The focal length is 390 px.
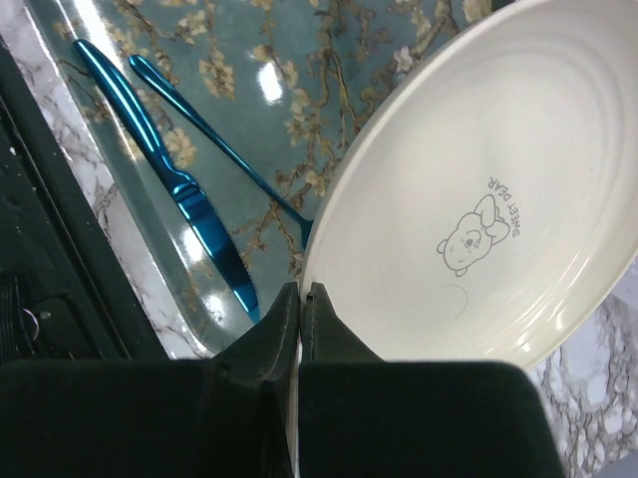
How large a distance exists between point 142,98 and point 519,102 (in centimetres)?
22.3

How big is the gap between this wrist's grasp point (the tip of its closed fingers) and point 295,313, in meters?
0.04

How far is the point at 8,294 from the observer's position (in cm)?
25.0

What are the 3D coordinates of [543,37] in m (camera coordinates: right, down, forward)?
(0.072, -0.066, 0.126)

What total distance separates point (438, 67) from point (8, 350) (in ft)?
1.00

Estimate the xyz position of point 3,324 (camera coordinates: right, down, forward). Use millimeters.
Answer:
(-208, 54, 253)

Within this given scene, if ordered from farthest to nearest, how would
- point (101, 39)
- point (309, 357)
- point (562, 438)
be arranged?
point (562, 438)
point (101, 39)
point (309, 357)

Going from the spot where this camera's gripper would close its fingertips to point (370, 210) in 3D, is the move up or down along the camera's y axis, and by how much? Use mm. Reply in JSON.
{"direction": "up", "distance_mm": 31}

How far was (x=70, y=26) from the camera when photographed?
240mm

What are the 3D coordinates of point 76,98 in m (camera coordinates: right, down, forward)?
(-0.154, -0.090, 0.242)

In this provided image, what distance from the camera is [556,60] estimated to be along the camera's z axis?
13.6 centimetres

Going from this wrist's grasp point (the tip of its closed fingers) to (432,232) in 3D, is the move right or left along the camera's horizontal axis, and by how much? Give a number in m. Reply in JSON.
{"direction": "right", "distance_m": 0.053}

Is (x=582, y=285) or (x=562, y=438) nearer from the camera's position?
(x=582, y=285)

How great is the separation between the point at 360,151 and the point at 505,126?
6.8 centimetres

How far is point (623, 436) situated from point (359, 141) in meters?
0.45

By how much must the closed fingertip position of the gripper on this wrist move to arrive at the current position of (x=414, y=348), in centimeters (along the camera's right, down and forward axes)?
(5.1, 3.2, 4.1)

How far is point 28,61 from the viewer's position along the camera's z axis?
9.49 inches

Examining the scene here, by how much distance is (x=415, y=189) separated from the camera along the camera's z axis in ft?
0.49

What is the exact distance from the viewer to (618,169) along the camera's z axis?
0.595ft

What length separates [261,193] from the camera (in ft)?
0.91

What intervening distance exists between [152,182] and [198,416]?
0.25m

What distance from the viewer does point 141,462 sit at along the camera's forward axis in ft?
0.10

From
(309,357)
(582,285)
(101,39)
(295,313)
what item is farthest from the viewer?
(101,39)

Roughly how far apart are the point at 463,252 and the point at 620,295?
0.28 metres

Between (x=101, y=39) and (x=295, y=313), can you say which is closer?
(x=295, y=313)

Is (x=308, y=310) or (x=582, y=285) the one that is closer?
(x=308, y=310)

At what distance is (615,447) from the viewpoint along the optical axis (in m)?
0.39
